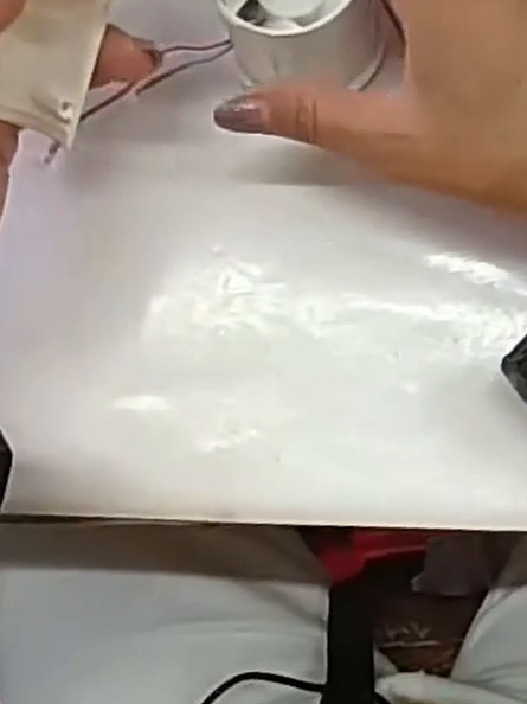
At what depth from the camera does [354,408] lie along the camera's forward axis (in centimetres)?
31.0

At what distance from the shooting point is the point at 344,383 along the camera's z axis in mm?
312

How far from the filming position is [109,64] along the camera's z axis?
0.289 m

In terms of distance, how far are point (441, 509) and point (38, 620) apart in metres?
0.291

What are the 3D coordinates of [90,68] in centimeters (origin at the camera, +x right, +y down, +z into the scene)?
(-5.3, -8.9, 29.0)

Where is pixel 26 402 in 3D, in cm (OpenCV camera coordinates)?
(-8.1, 1.7, 32.7)

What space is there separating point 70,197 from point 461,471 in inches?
6.75

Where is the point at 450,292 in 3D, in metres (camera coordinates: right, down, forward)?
(0.066, -0.021, 0.309)

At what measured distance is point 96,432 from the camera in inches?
12.77

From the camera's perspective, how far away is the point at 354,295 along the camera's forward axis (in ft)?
1.032

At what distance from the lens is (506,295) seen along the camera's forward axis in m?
0.304

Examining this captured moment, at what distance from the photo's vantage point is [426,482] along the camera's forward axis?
0.303m

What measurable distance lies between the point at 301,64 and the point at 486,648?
323 mm

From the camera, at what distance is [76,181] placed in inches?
13.28

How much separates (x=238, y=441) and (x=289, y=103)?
11.6cm

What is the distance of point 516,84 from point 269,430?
0.143m

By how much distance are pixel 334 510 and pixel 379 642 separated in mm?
271

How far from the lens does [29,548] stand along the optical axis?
20.46 inches
